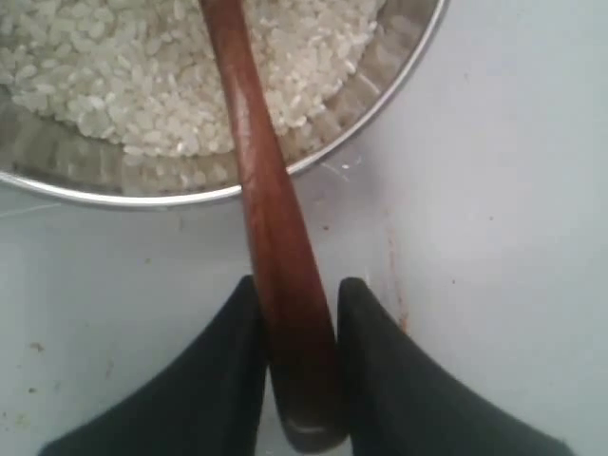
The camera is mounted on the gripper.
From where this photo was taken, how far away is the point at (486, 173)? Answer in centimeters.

19.3 cm

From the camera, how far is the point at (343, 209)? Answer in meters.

0.182 m

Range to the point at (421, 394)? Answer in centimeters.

7.2 cm

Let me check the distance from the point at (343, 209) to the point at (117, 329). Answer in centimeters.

9.5 cm

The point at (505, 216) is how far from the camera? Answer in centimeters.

19.6 cm

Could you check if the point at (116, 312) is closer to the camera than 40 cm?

Yes

